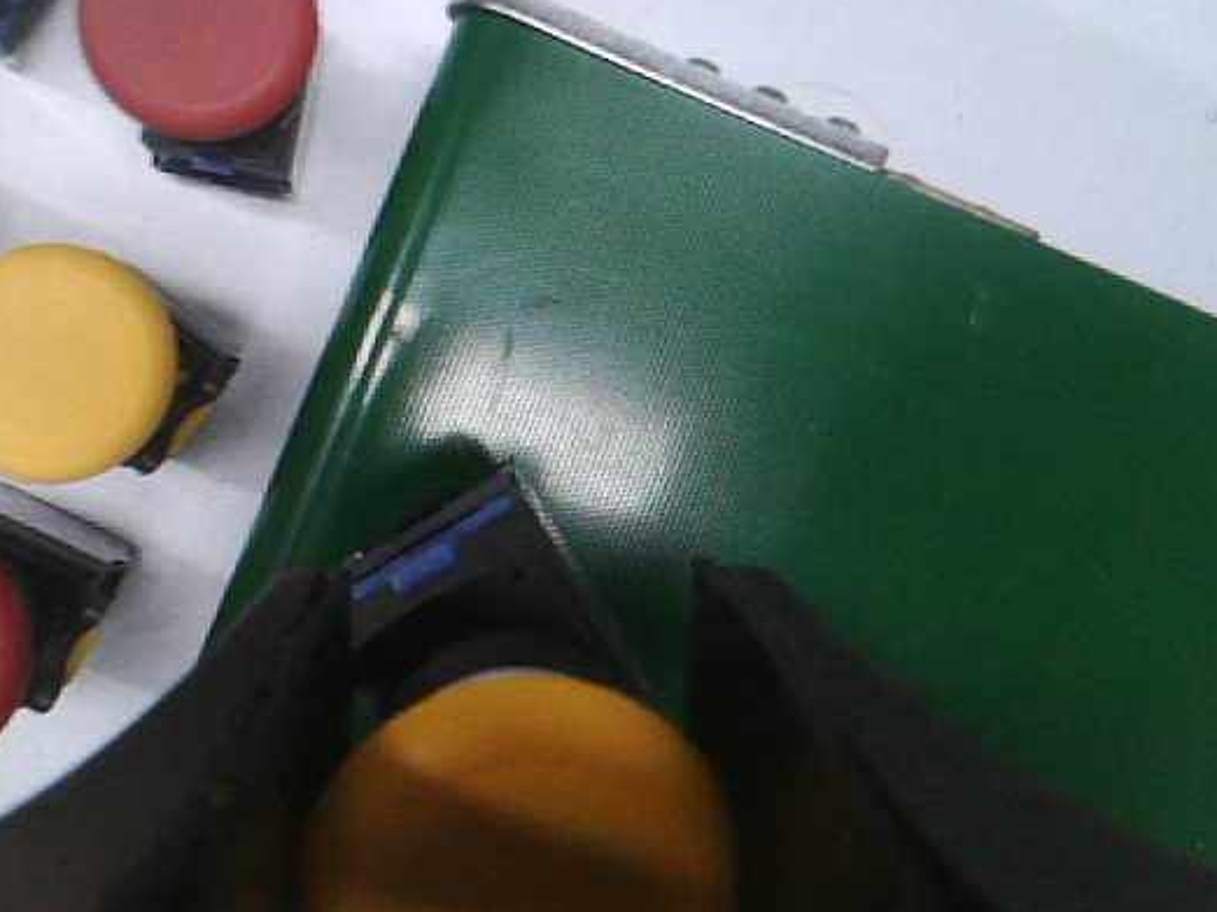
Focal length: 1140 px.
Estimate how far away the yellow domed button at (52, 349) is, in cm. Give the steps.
Physical size ≈ 3.7 cm
Opposite edges: (52, 246), (52, 481)
Size in pixels = 481 − 246 = 235 px
Distance from the camera = focal length × physical size / size in pixels = 1140 × 3.7 / 235 = 17.9 cm
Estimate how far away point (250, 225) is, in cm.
25.8
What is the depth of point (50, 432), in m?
0.182
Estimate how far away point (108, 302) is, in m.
0.183
